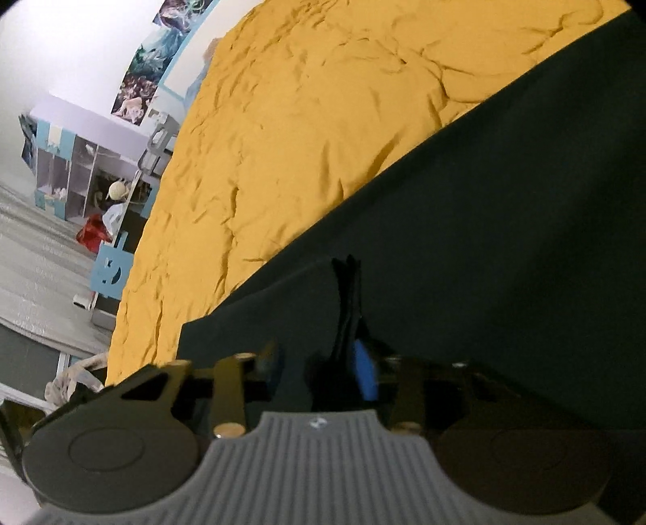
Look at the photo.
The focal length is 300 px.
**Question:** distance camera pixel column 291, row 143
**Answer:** 36.5 centimetres.

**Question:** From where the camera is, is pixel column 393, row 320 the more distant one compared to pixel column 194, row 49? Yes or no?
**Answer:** No.

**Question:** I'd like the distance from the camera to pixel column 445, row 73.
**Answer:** 18.9 centimetres.

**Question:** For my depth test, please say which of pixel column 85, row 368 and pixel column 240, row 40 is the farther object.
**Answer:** Pixel column 85, row 368.

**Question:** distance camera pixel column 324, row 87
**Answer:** 35.6 centimetres.

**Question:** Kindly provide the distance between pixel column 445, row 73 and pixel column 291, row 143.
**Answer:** 22.3 centimetres.

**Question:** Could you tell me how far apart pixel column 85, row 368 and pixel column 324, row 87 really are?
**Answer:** 258.7 centimetres.

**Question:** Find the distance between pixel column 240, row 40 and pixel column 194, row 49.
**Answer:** 63.6 centimetres.

